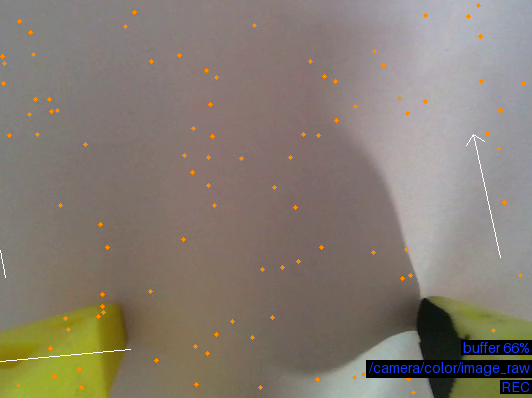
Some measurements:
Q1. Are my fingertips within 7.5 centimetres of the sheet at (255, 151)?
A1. Yes

